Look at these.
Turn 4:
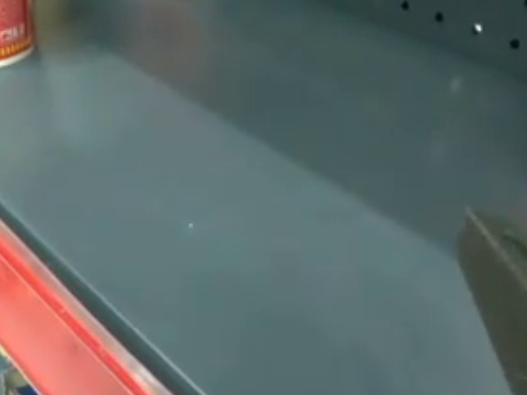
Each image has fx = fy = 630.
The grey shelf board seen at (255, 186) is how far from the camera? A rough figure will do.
31 cm
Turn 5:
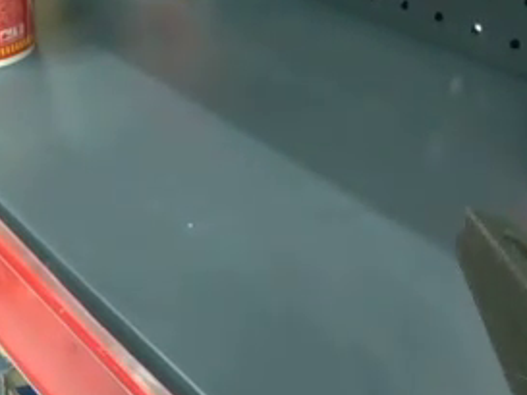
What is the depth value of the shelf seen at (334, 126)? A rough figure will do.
35 cm
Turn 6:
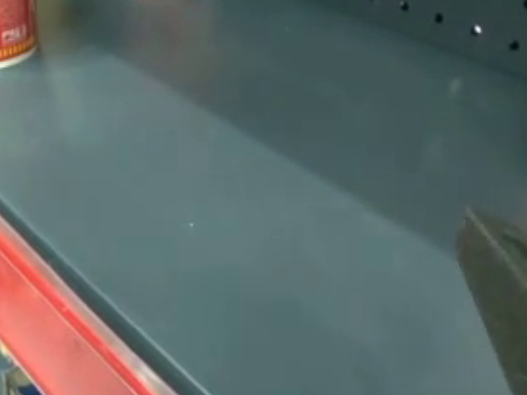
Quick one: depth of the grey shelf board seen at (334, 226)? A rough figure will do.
29 cm
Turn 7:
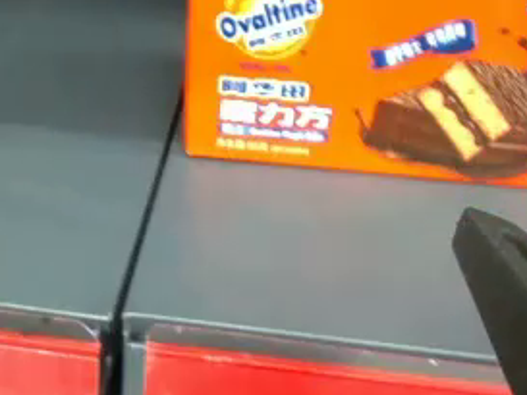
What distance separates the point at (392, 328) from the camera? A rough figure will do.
24 cm
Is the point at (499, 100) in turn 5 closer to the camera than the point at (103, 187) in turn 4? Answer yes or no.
no
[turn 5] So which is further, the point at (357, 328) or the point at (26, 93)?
the point at (26, 93)
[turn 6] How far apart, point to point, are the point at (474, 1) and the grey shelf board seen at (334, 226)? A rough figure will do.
20 cm
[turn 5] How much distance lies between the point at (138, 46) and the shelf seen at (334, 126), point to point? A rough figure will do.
14 cm
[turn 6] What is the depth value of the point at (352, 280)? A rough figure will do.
27 cm
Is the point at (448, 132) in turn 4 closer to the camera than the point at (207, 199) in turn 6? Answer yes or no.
no
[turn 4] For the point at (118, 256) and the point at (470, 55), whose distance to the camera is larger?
the point at (470, 55)
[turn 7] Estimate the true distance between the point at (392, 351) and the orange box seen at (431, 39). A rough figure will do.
13 cm
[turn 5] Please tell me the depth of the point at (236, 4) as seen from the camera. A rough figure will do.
46 cm
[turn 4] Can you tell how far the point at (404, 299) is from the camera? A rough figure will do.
26 cm
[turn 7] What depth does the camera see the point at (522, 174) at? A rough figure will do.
32 cm
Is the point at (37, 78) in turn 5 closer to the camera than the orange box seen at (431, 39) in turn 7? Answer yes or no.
no
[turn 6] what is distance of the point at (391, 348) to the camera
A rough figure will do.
24 cm
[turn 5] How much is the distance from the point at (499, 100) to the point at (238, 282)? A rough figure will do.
21 cm
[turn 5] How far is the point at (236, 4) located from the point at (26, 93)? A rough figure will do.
17 cm
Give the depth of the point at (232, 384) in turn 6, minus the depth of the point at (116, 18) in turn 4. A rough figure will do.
-21 cm
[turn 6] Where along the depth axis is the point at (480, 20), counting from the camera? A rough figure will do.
42 cm
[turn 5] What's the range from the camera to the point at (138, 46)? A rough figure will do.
40 cm
